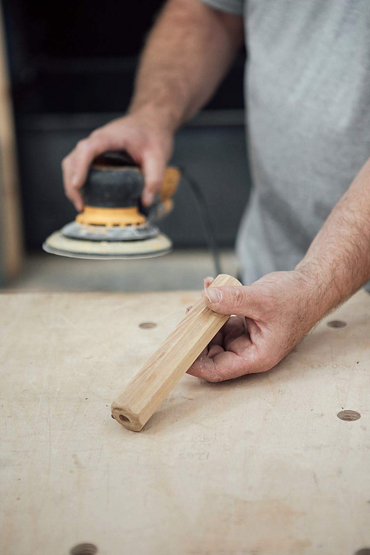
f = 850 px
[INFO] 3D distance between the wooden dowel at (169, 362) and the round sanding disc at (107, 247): 22.9 centimetres
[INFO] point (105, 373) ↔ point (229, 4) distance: 66.4 centimetres
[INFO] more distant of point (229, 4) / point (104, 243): Point (229, 4)
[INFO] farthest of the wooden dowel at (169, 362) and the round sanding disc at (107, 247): The round sanding disc
